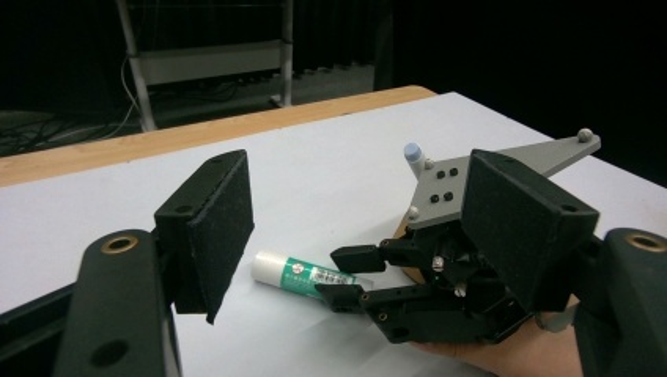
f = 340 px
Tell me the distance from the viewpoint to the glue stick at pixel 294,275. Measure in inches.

10.6 in

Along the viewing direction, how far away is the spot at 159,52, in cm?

155.8 cm

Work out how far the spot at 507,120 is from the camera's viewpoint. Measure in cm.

60.8 cm

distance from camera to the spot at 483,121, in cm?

59.5 cm

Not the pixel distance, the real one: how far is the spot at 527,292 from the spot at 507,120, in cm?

60.7 cm

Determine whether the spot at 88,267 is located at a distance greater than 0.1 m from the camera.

no

